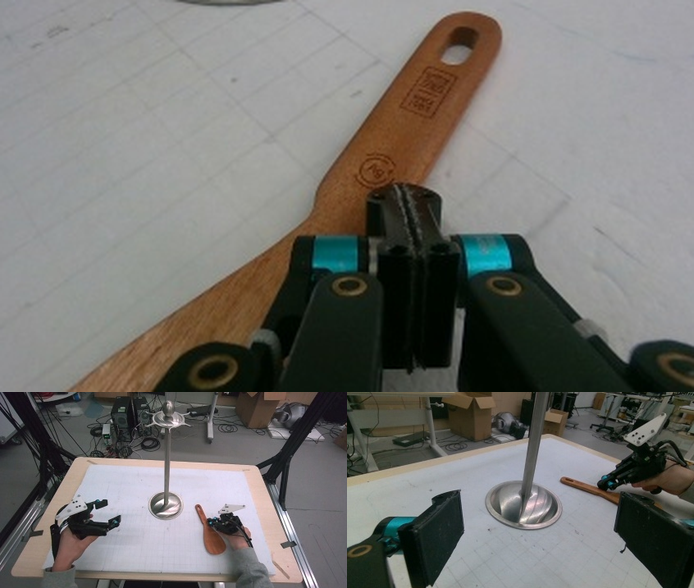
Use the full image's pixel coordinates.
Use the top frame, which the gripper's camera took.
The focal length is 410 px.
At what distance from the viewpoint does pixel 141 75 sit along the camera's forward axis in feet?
0.498

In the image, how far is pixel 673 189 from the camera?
11.1 centimetres

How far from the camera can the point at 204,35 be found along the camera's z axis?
161 millimetres

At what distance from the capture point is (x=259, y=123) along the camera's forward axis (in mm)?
136

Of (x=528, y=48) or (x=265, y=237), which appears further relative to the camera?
(x=528, y=48)

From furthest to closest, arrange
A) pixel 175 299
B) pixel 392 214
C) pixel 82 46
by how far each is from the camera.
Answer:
pixel 82 46 → pixel 175 299 → pixel 392 214

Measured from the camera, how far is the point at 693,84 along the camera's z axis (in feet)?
0.425

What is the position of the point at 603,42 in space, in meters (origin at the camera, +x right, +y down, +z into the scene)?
(0.090, -0.053, 0.142)

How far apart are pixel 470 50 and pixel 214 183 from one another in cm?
9.9

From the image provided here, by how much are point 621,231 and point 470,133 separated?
4.9 cm

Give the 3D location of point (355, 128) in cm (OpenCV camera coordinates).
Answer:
(0.2, -2.1, 13.2)

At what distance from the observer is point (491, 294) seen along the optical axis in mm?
65

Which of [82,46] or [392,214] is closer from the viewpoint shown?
[392,214]

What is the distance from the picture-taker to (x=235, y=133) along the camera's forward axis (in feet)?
0.442

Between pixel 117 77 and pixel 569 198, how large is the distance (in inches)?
6.18

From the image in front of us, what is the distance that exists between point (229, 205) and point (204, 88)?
0.050 m

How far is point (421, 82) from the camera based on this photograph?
133 mm

